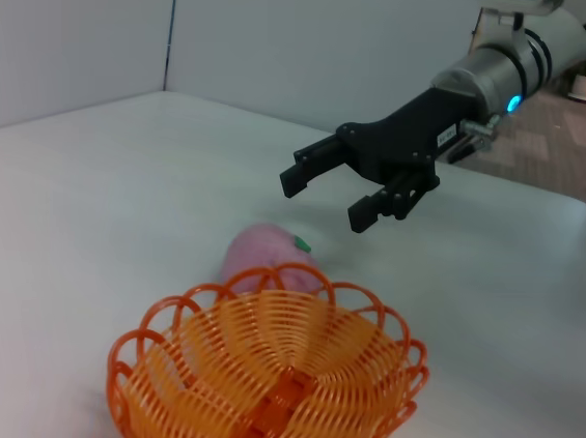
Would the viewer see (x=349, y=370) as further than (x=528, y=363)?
No

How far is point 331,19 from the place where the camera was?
0.77 meters

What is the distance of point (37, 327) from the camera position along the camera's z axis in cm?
32.2

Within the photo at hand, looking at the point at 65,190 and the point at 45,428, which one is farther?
the point at 65,190

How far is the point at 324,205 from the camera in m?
0.56

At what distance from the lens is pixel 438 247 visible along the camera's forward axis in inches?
20.34

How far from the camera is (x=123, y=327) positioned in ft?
1.10

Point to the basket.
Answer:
(275, 391)

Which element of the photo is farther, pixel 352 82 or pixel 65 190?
pixel 352 82

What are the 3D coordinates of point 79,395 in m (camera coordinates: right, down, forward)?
(-0.095, 0.079, 0.282)

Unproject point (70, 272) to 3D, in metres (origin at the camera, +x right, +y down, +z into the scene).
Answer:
(-0.133, 0.032, 0.377)

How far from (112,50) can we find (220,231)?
0.35 metres

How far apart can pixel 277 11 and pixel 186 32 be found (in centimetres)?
12.6

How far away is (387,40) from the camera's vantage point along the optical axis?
75.9cm

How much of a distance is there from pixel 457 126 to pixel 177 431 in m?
0.27

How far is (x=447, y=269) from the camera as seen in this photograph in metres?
0.48

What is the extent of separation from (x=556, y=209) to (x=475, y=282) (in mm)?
251

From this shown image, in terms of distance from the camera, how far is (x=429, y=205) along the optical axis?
0.61 metres
